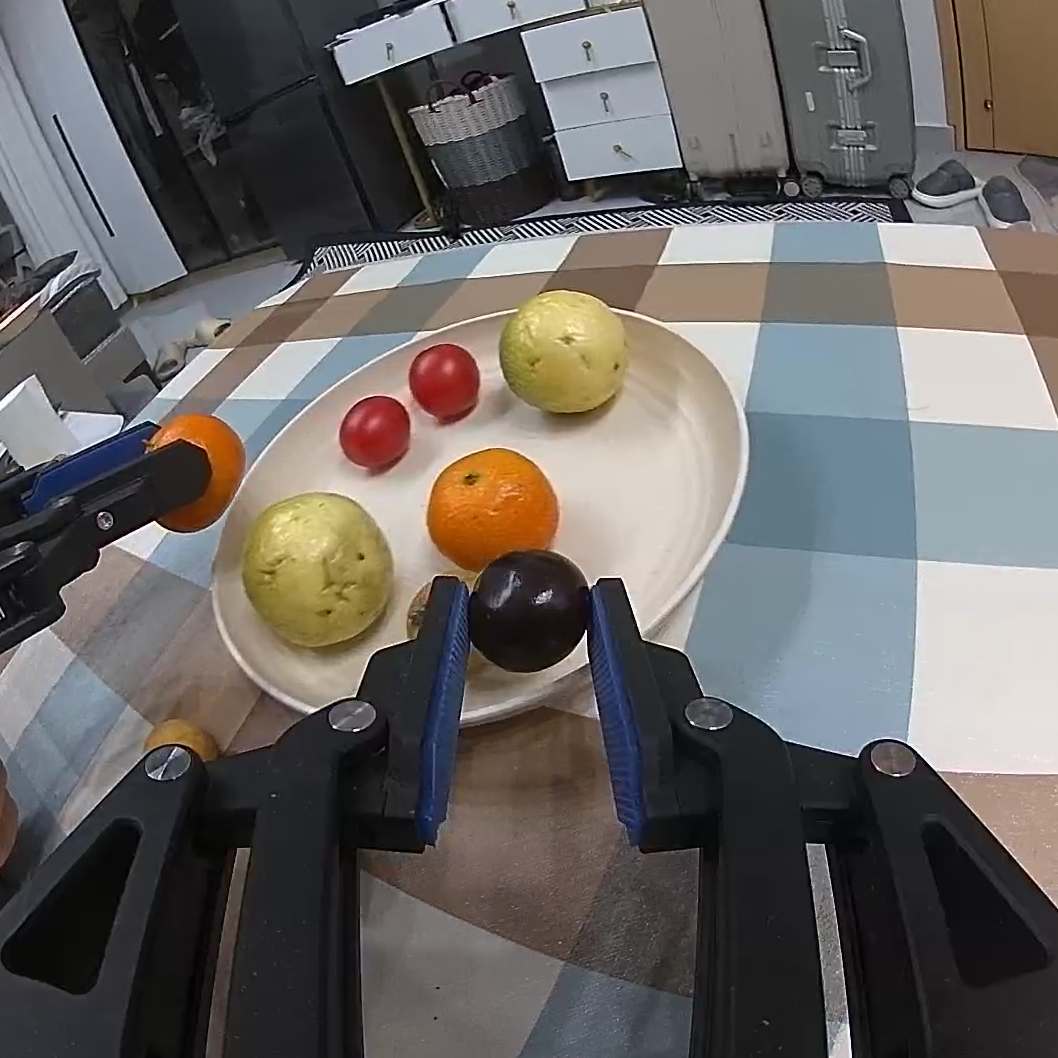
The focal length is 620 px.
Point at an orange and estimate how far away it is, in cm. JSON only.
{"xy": [494, 505], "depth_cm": 19.3}
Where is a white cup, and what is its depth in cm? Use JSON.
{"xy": [27, 423], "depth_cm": 62.4}
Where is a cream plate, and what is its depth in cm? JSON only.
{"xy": [649, 473], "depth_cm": 22.7}
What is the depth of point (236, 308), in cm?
231.2
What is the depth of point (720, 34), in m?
1.33
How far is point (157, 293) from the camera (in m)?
3.13
